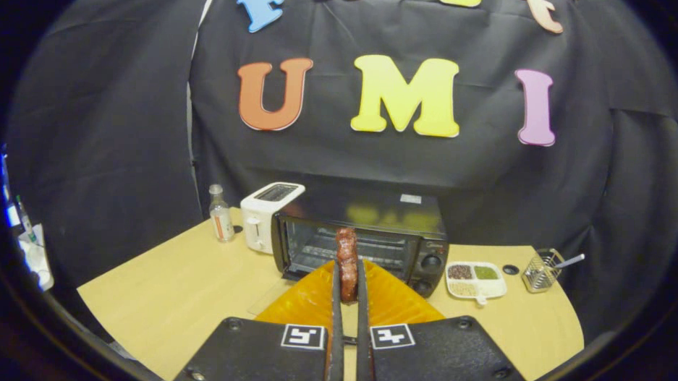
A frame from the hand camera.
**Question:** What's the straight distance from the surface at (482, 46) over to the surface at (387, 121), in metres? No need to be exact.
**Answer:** Estimated: 0.49 m.

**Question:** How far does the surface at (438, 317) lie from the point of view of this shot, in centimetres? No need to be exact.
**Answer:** It's 8 cm away.

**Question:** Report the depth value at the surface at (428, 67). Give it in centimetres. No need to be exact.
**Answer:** The camera is 62 cm from the surface at (428, 67).

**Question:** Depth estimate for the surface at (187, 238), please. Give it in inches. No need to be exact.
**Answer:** 24 in or so.

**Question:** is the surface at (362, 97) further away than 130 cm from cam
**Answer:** no

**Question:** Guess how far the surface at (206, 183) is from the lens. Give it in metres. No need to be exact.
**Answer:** The depth is 0.95 m.

